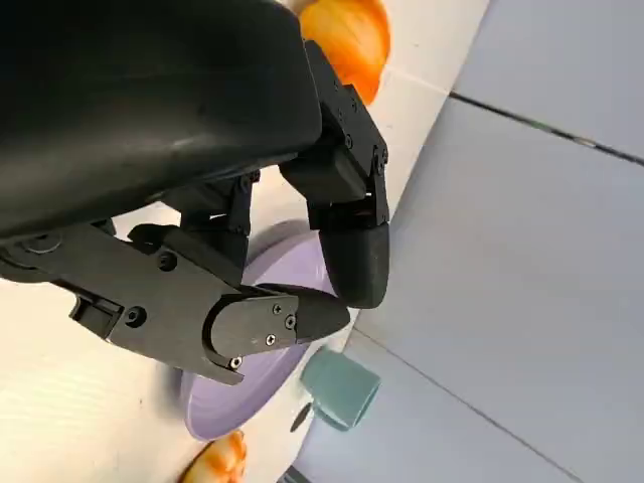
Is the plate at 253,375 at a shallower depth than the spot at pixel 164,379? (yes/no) No
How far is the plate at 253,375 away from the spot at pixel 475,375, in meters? 0.321 m
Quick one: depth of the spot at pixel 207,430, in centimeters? 32.2 cm
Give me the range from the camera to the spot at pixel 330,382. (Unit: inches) 19.9 in
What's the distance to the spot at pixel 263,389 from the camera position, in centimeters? 38.2 cm
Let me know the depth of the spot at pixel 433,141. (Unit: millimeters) 520 mm
